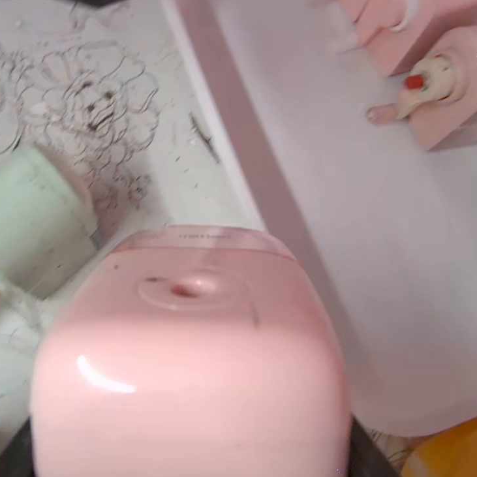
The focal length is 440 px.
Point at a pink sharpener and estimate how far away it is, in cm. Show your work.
Location: (184, 396)
Edge pixels: (30, 404), (348, 404)
Size in the image = 348 - 30 = 318 px
Actual size ≈ 5.0 cm
Distance from the camera = focal length * actual size / size in the image = 440 * 5.0 / 318 = 6.9 cm
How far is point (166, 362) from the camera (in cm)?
6.5
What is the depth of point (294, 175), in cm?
33.3
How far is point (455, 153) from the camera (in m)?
0.345
